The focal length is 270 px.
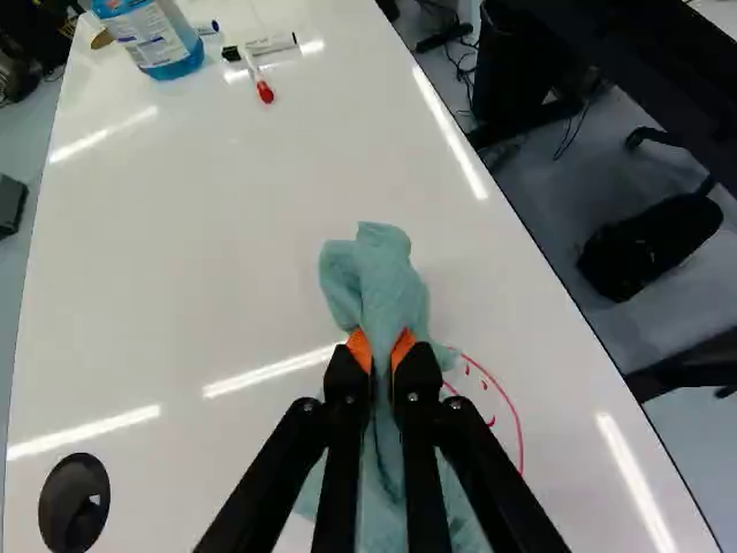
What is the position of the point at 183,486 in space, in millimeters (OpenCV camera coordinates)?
(-167, 169, 230)

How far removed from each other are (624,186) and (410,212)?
4.284 feet

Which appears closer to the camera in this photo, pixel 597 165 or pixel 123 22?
pixel 123 22

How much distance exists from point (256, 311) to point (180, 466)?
0.479ft

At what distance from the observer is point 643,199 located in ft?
3.548

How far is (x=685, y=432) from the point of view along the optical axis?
82.2cm

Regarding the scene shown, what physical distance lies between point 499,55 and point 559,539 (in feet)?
4.506

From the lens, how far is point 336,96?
1.225 feet

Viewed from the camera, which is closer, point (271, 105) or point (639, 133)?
point (271, 105)

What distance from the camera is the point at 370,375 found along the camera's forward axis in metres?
0.142

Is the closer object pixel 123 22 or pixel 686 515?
pixel 686 515

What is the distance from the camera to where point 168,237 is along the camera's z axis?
12.78 inches

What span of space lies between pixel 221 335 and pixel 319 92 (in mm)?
343

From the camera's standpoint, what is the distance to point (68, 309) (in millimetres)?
306

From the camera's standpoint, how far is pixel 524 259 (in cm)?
26.6

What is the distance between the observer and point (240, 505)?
0.086 metres

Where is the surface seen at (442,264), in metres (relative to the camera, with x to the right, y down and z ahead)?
(0.062, -0.023, 0.274)
